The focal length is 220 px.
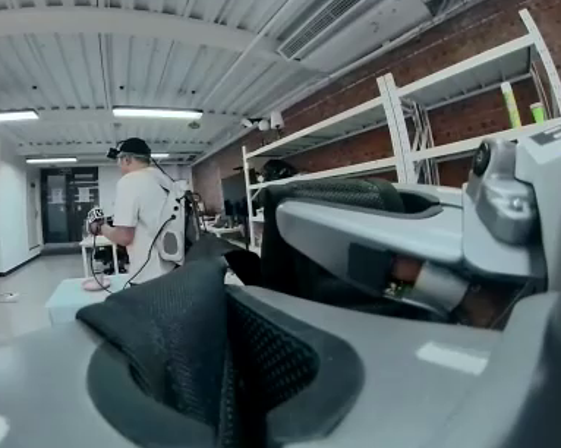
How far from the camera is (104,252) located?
3321 mm

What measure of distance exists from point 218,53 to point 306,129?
52.03 inches

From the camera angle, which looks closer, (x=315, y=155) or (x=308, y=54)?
(x=308, y=54)

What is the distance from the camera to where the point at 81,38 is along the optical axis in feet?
3.32

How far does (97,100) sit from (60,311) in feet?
9.65

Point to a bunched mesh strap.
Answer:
(186, 346)

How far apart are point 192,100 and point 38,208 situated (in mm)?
5009

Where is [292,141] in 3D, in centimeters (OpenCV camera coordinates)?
(15.0, -86.4, 227.8)

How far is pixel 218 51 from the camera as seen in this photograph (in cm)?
189.5

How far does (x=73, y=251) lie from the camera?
4.17 meters

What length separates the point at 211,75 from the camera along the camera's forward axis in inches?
92.50

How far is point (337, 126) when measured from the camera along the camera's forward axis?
1954 mm

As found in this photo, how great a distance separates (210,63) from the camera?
2.08 metres

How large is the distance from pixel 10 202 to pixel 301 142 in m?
5.91

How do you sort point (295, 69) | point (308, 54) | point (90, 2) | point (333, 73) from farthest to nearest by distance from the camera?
point (295, 69), point (333, 73), point (308, 54), point (90, 2)

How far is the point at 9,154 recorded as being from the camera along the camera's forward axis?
2260 mm

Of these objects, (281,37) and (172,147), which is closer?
(281,37)

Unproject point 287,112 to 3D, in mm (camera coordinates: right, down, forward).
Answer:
(173, -1642, 3073)
